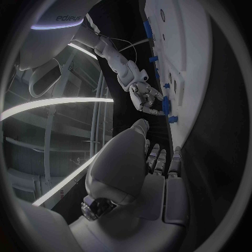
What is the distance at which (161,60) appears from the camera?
17.4 centimetres

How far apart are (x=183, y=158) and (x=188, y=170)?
0.027 m

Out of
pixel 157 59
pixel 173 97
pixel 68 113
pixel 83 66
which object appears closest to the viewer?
pixel 173 97

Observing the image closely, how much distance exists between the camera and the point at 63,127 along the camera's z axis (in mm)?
1455

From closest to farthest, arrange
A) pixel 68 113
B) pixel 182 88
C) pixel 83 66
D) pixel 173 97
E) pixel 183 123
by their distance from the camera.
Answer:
pixel 182 88 < pixel 183 123 < pixel 173 97 < pixel 68 113 < pixel 83 66

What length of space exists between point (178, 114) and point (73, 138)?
2.446 m

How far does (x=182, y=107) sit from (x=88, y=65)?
11.244ft

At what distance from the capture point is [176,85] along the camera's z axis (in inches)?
3.82

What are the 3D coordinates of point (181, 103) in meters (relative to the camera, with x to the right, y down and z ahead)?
(0.095, -0.032, 0.103)

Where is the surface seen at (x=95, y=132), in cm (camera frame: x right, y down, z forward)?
(-103.3, 14.6, 219.7)

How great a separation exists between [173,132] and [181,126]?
79 mm

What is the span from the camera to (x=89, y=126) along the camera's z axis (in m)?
2.353

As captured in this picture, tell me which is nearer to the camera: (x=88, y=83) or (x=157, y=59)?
(x=157, y=59)

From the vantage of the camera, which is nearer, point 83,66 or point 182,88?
point 182,88

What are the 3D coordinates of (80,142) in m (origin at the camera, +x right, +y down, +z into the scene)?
(-1.507, 0.413, 1.995)

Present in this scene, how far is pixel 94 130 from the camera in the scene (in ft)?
6.984

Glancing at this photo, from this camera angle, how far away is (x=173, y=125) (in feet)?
0.583

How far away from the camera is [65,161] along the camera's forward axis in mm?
1621

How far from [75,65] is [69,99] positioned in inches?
62.59

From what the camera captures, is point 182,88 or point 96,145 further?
point 96,145

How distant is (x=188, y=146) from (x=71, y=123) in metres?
2.485

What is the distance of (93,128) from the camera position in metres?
2.099

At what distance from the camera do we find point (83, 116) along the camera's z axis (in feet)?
7.096
